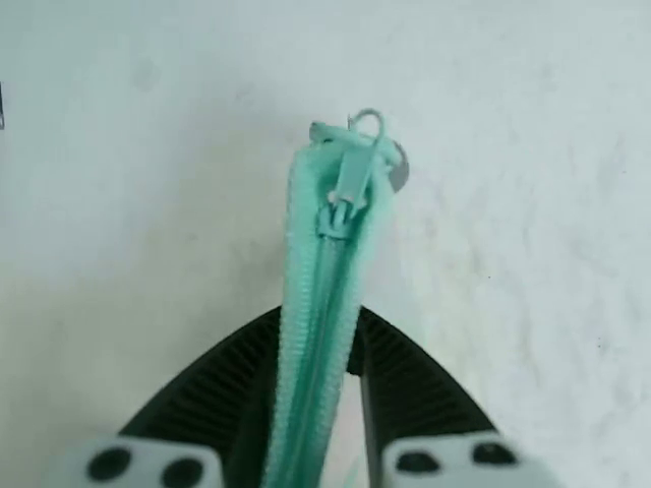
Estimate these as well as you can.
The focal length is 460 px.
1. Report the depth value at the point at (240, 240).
34.7 cm
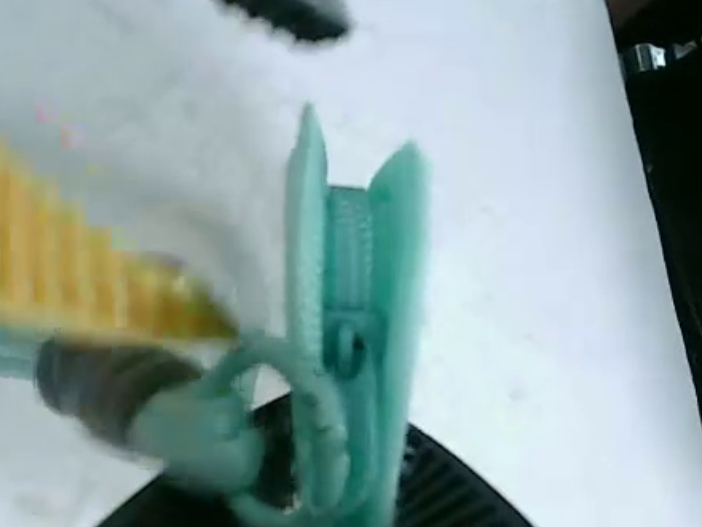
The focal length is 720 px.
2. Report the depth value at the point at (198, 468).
10.8 cm
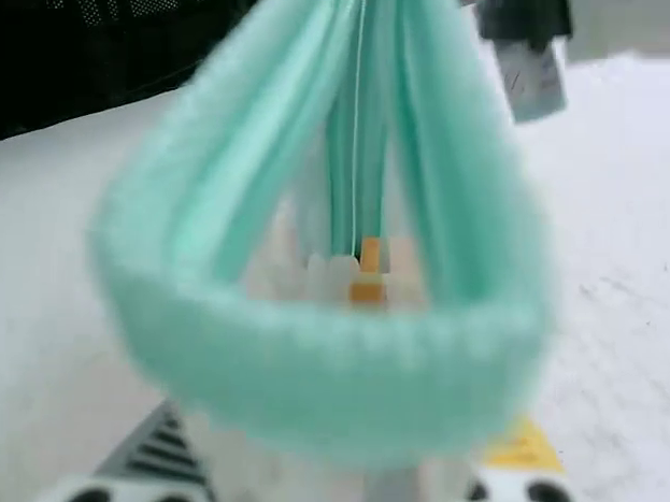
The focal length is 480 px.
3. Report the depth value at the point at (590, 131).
39.5 cm
